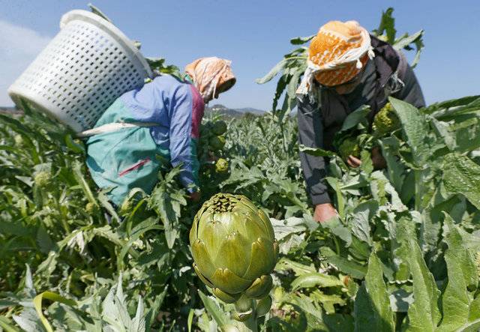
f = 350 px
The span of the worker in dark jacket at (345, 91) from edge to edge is 0.53 m.
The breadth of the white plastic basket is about 0.50 m.
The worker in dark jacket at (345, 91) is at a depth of 1.53 m.
